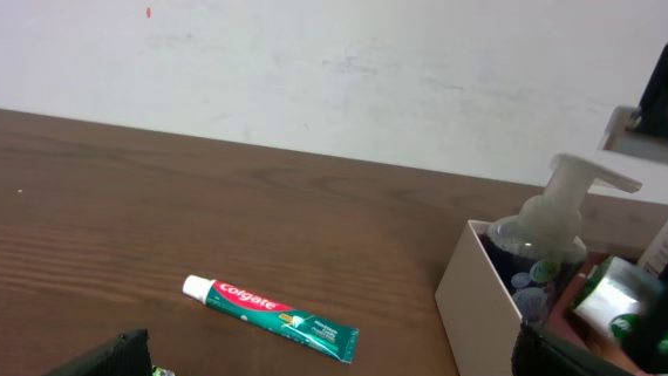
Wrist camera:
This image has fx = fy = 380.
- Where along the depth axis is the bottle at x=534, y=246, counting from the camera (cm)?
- 28.4 cm.
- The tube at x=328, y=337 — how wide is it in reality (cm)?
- Looks like 2.2 cm.
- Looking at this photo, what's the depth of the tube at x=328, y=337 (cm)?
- 29.6 cm, roughly.
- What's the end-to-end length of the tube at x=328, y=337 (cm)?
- Approximately 14.6 cm.
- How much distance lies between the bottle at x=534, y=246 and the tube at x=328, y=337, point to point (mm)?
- Estimated: 171 mm.
